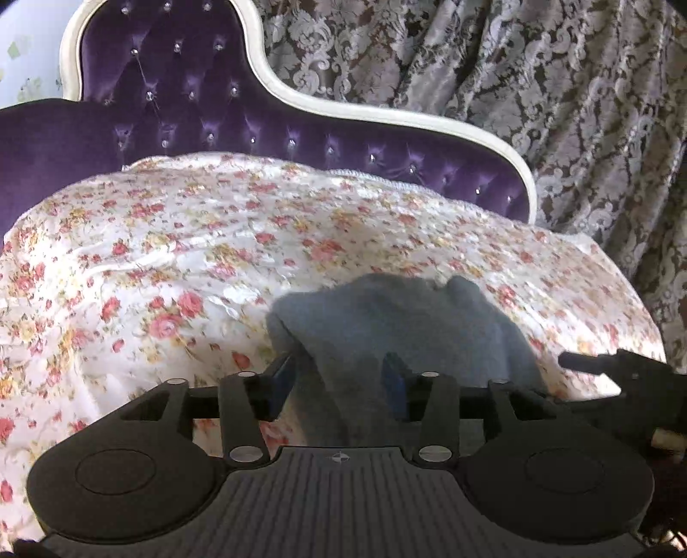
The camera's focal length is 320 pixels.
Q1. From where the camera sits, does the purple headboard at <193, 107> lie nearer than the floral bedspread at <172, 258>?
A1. nope

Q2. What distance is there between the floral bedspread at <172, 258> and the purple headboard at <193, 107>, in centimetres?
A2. about 47.4 cm

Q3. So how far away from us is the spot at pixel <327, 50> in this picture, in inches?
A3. about 22.8 in

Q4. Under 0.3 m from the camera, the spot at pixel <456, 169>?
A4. nope

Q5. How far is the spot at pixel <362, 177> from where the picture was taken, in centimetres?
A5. about 67.1 cm

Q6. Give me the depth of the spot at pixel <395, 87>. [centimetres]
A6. about 62.9 cm

